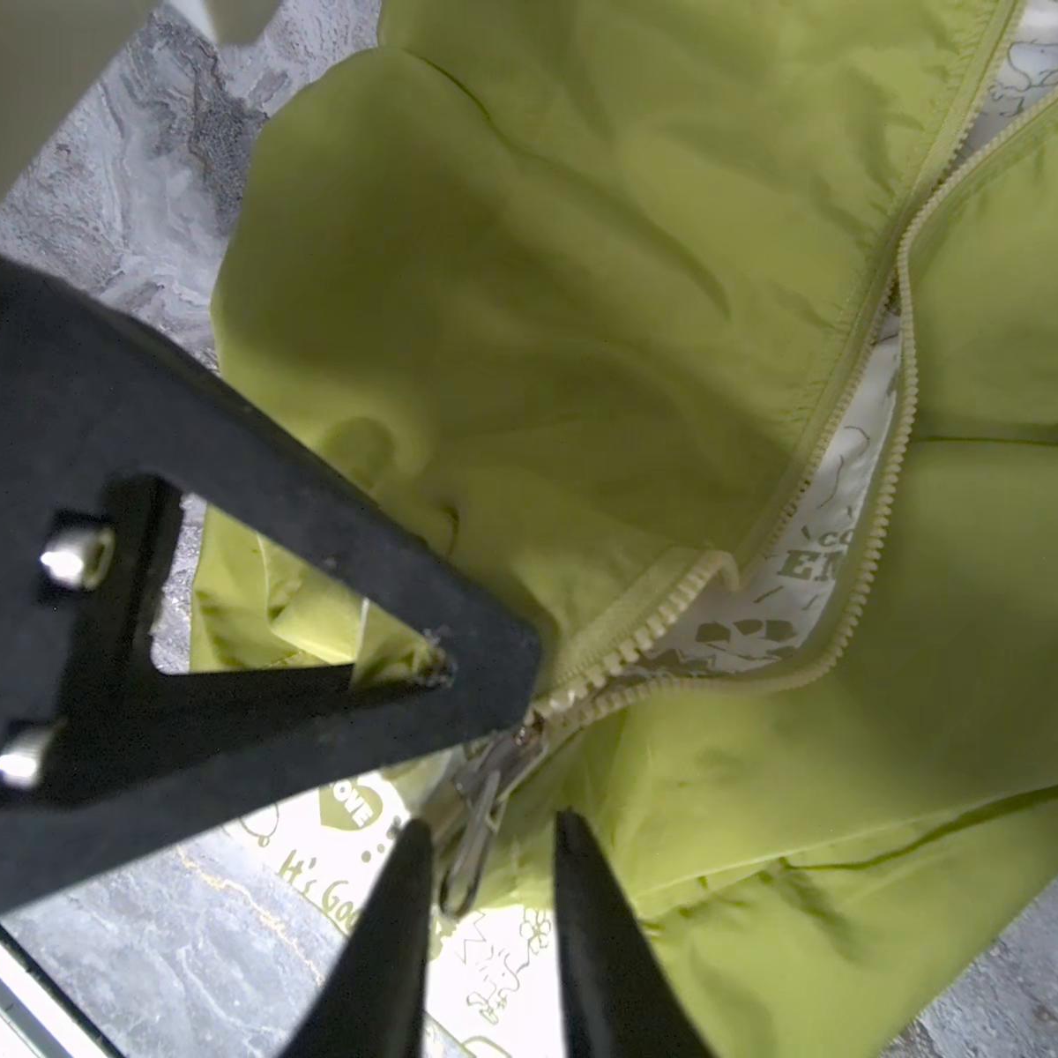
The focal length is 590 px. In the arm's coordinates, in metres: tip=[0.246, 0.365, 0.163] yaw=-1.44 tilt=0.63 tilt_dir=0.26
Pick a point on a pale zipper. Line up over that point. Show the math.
Pale zipper: at (516, 751)
Going straight down, the gripper lands at: (492, 837)
Offset right in the image ≈ 0.005 m
Offset up in the image ≈ 0.012 m
Image right, in the arm's axes = (cos(yaw), sin(yaw)) = (cos(-1.44), sin(-1.44)) = (0.130, -0.991)
Image up, in the arm's axes = (-sin(yaw), cos(yaw)) = (0.991, 0.130)
Move = offset right × image right + offset up × image up = 0.005 × (0.130, -0.991) + 0.012 × (0.991, 0.130) = (0.013, -0.003) m
New position = tip + move = (0.246, 0.365) + (0.013, -0.003) = (0.259, 0.362) m
Distance to move = √(0.013² + (-0.003)²) = 0.013 m
Lined up already (within 0.02 m)? 0.013 < 0.02, so yes
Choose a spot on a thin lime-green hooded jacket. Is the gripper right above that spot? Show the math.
Thin lime-green hooded jacket: at (604, 226)
Going straight down, the gripper lands at: (492, 837)
Offset right in the image ≈ 0.036 m
Offset up in the image ≈ 0.178 m
Image right, in the arm's axes = (cos(yaw), sin(yaw)) = (cos(-1.44), sin(-1.44)) = (0.130, -0.991)
Image up, in the arm's axes = (-sin(yaw), cos(yaw)) = (0.991, 0.130)
Move = offset right × image right + offset up × image up = 0.036 × (0.130, -0.991) + 0.178 × (0.991, 0.130) = (0.181, -0.013) m
New position = tip + move = (0.246, 0.365) + (0.181, -0.013) = (0.427, 0.352) m
Distance to move = √(0.181² + (-0.013)²) = 0.181 m
Lined up (within 0.02 m)? 0.181 ≥ 0.02, so no
